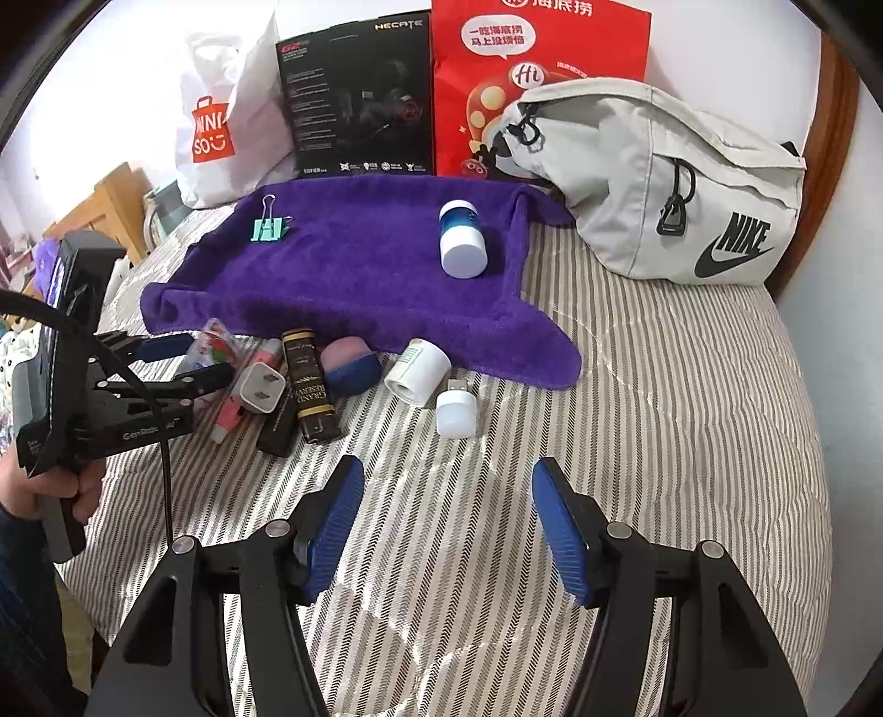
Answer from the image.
**Question:** What's the grasp width for the small white bottle near 464,255?
**Answer:** 0.03 m

**Question:** Please tell me the depth of the small white bottle near 464,255 as seen from the camera.
**Answer:** 0.25 m

**Question:** How far would I have to move to get from the small white bottle near 464,255 to the grey Nike bag near 676,192 in a straight line?
**Answer:** 0.18 m

